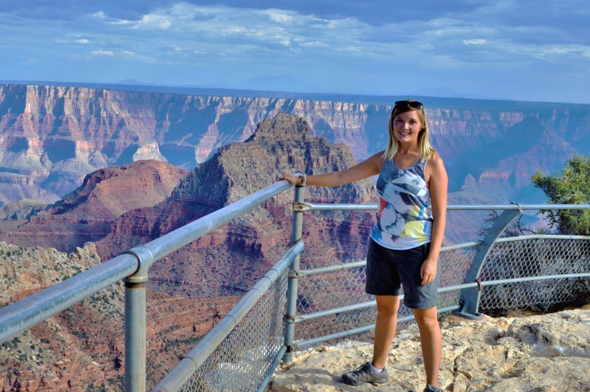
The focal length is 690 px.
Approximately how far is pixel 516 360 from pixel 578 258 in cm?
669

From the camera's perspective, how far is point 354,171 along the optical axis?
4432 millimetres

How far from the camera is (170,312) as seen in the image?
39.1 metres

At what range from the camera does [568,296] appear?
9757 mm

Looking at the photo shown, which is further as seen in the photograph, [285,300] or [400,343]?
[400,343]

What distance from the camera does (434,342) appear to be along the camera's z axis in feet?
14.4

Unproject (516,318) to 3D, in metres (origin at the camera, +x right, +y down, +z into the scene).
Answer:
(1.95, 1.11, 6.58)

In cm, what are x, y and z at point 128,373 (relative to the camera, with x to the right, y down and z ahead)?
(-55, 58, 220)

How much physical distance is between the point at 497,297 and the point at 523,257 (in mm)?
1444

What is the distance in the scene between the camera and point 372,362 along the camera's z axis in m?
4.87

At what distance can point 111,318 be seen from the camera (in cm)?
3865

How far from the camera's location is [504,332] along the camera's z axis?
19.8ft

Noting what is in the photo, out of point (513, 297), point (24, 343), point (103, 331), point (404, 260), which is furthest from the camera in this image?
point (103, 331)

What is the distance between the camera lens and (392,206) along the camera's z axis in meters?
4.30

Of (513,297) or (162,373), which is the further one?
(162,373)

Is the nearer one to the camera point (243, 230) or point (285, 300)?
point (285, 300)

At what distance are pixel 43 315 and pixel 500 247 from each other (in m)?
7.22

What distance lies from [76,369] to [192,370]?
33963mm

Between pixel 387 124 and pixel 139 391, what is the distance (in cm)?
279

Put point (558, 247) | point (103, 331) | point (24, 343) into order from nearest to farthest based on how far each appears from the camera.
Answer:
point (558, 247) → point (24, 343) → point (103, 331)

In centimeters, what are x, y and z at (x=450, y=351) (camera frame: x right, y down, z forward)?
(116, 119, 552)

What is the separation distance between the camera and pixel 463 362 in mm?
5222

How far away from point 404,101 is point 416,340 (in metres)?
2.58
